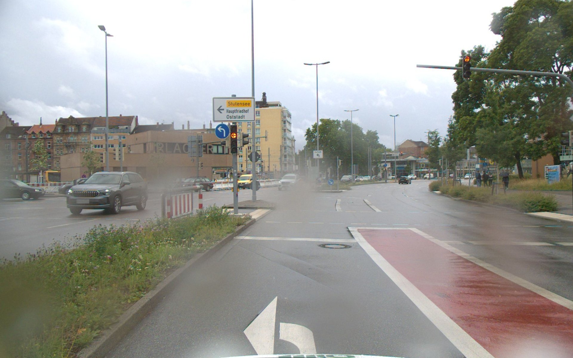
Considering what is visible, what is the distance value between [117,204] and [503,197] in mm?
18890

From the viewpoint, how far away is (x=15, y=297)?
15.7ft

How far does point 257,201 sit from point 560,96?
34.5 meters

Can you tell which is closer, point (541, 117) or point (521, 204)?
point (521, 204)

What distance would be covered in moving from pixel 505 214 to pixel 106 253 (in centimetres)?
1754

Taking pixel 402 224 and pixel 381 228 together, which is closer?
pixel 381 228

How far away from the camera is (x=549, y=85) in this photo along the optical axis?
57.2 metres

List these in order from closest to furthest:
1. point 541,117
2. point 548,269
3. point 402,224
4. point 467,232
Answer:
point 548,269
point 467,232
point 402,224
point 541,117

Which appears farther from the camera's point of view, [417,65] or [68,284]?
[417,65]

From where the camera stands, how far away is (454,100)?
5889cm

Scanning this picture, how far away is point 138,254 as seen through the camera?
287 inches

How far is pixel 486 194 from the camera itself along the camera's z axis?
28.7 m

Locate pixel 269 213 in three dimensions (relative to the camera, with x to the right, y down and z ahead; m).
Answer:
(-0.90, 1.49, 20.37)

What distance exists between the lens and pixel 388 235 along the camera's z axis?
12.7 metres

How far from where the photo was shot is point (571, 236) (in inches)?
496

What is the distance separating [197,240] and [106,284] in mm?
3888

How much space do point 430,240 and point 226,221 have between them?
17.0 ft

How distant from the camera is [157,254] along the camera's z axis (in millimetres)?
7536

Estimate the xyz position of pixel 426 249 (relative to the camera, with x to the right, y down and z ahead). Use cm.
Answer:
(292, 151, 1043)

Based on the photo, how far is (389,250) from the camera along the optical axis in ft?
33.7

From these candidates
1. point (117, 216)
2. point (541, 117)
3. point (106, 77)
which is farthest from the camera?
point (541, 117)

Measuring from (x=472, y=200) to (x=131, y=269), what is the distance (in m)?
26.7

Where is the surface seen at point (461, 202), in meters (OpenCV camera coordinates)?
(10.51, 1.54, 29.68)
